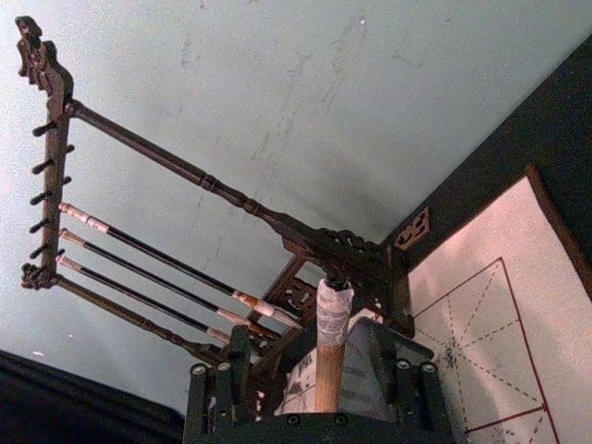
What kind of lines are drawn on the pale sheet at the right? Solid red lines and dashed dark lines
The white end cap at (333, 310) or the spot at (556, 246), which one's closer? The white end cap at (333, 310).
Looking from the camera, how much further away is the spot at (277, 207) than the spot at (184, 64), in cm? 9.3 cm.
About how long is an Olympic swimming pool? 50 metres
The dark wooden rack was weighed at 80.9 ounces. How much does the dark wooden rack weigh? The dark wooden rack weighs 80.9 ounces.
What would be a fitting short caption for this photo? Gripper beside a carved wooden rack
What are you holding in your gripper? A wooden stick with a whitish wrapped end
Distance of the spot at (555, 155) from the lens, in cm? 24.4 cm.
